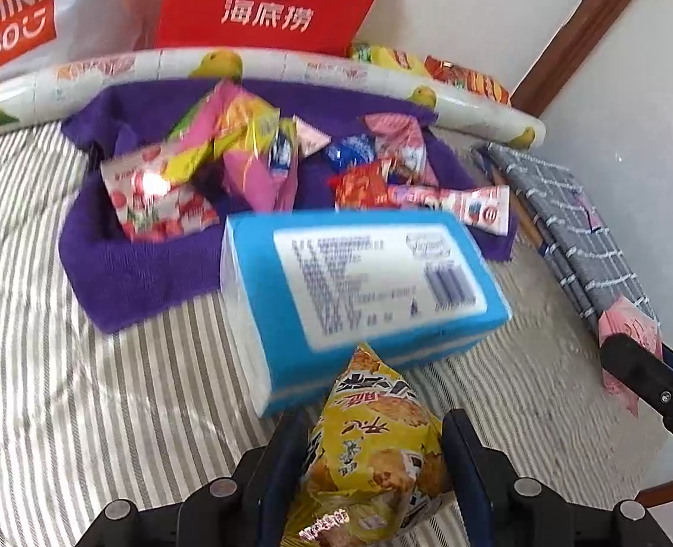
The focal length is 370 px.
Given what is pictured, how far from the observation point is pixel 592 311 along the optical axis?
32.6 centimetres

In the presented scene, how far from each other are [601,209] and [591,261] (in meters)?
0.31

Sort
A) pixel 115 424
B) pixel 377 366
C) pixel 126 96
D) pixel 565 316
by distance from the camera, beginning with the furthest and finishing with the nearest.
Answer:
pixel 565 316 > pixel 126 96 > pixel 115 424 > pixel 377 366

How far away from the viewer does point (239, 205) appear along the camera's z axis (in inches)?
10.19

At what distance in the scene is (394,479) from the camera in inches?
3.22

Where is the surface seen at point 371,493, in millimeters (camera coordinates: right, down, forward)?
(8, 55, 80)

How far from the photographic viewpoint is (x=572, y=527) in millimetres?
47

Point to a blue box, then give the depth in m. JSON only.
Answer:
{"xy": [357, 292], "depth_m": 0.175}

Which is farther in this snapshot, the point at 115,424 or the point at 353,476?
the point at 115,424

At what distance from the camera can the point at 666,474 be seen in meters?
0.42

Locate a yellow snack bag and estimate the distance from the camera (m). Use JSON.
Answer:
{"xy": [372, 459], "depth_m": 0.088}

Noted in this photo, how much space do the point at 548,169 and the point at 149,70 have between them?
0.54 m

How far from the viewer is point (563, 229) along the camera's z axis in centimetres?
36.1

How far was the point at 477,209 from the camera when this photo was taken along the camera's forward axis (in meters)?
0.28

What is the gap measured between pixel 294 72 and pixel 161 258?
0.26 m

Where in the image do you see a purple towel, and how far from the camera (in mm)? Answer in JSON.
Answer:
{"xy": [107, 269], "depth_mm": 164}

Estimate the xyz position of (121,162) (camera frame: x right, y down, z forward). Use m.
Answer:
(-0.143, -0.078, 0.207)

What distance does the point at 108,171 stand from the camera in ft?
0.65

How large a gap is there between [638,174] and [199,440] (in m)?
0.76
